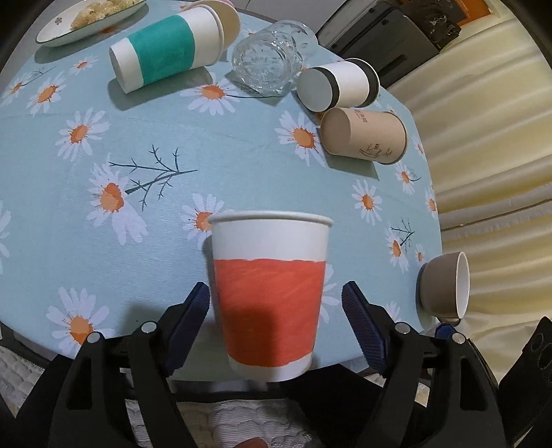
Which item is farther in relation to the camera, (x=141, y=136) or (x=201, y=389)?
(x=201, y=389)

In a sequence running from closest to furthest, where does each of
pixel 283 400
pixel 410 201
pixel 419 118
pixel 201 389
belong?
pixel 410 201 → pixel 283 400 → pixel 201 389 → pixel 419 118

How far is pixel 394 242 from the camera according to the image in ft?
0.809

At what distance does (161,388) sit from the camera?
4.3 cm

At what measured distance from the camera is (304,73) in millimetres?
187

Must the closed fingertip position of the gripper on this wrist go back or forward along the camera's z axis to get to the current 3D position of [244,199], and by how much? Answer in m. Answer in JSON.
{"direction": "forward", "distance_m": 0.034}

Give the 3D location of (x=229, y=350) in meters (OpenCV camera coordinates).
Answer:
(-0.027, 0.068, 0.105)

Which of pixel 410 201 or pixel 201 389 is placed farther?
pixel 201 389

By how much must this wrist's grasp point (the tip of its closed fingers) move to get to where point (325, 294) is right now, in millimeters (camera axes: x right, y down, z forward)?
(43, 23, 52)

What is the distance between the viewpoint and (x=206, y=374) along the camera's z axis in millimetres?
123

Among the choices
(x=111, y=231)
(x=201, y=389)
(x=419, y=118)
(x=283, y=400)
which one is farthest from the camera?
(x=419, y=118)

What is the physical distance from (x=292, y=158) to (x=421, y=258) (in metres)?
0.252

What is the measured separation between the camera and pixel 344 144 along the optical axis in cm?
18.8

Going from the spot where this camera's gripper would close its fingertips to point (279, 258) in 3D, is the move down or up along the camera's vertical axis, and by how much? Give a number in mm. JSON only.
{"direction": "up", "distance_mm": 23}

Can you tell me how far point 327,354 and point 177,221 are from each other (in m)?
0.173

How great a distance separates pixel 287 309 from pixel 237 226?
1.76 inches

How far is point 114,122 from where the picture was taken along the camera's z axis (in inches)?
4.78

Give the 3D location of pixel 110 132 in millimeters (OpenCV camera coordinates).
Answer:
(-136, -80, 119)

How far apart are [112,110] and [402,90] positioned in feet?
4.007

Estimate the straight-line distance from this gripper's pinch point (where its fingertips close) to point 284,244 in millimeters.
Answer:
47

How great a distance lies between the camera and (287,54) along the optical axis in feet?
0.495

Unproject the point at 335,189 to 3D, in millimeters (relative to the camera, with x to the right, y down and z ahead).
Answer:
(60, -42, 212)

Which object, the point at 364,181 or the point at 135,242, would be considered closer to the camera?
the point at 135,242

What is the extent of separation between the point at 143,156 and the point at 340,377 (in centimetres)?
44.3

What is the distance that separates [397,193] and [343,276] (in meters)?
0.169

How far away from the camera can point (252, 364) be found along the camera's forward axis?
3.80 inches

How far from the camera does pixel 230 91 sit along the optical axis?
0.585ft
